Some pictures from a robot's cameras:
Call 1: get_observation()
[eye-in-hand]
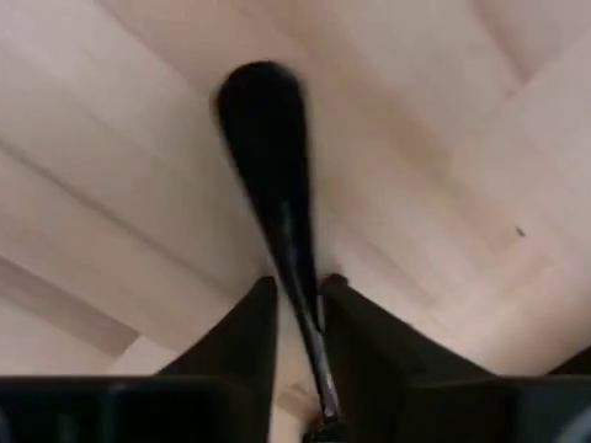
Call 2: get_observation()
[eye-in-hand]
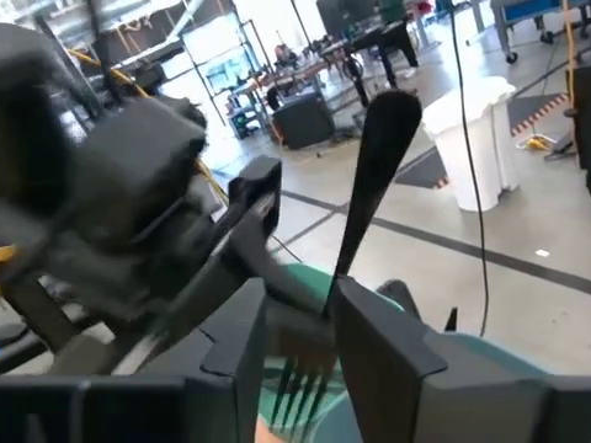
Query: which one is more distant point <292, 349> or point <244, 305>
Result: Point <292, 349>
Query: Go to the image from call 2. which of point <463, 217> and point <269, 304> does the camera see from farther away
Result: Point <463, 217>
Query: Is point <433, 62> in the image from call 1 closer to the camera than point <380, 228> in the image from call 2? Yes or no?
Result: Yes
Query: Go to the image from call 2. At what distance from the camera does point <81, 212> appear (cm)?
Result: Around 17.0 cm
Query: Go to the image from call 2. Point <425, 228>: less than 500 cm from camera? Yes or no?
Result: Yes
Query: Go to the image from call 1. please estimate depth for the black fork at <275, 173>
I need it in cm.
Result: Around 8.9 cm
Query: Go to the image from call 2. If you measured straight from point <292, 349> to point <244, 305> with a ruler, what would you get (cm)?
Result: Around 10.9 cm
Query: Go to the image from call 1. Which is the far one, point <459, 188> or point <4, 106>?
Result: Point <459, 188>
